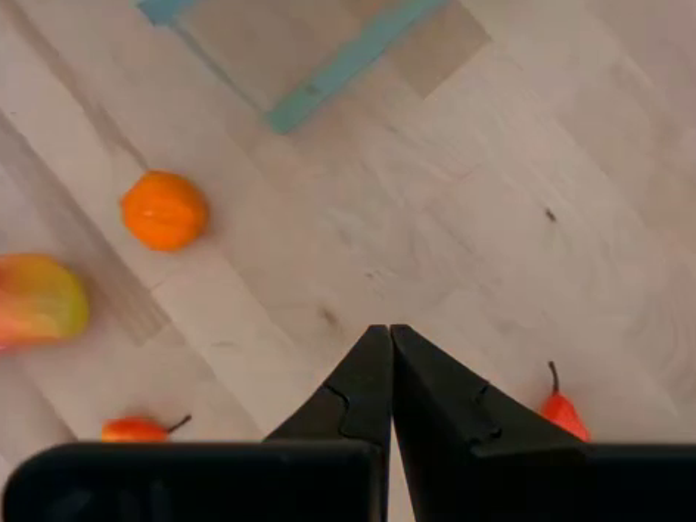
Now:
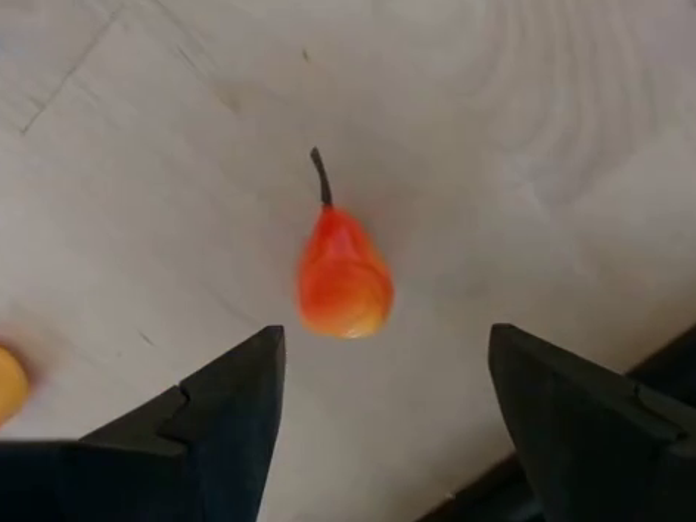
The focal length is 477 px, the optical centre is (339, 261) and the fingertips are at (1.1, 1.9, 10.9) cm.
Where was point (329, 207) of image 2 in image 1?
[556, 392]
